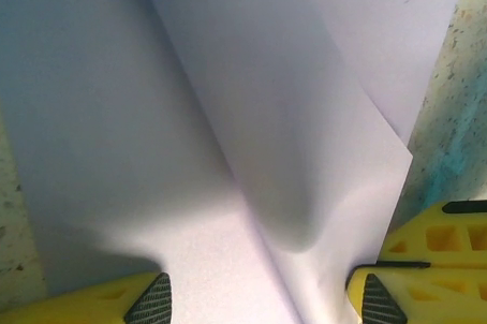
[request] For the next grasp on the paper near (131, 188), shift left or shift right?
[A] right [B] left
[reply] B
